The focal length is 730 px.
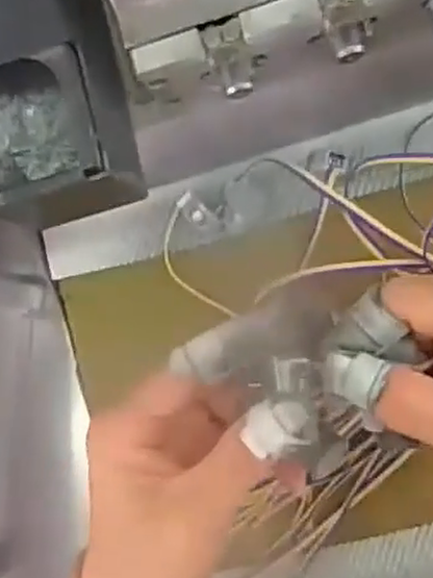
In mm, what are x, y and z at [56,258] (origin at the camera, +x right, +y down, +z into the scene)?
(-95, -18, 434)

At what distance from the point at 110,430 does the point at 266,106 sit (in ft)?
0.77

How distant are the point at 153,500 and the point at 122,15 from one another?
17.7cm

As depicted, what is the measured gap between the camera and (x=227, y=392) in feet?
0.95

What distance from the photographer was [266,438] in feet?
0.81

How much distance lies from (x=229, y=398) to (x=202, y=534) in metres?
0.06

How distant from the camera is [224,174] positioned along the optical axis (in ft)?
1.39

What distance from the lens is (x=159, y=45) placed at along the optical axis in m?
0.27

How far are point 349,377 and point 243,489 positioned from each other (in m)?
0.06

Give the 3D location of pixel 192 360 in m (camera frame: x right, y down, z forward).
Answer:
(-0.009, 0.025, 0.253)

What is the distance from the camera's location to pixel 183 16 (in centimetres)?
26.7

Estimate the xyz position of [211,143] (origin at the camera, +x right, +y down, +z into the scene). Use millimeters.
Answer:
(-3, -84, 421)

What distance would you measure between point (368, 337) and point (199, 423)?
0.08 meters

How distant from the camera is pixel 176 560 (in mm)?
255

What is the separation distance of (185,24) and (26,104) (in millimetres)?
99

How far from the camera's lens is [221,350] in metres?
0.25

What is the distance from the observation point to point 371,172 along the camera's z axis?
432 mm

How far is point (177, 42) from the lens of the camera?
270 millimetres
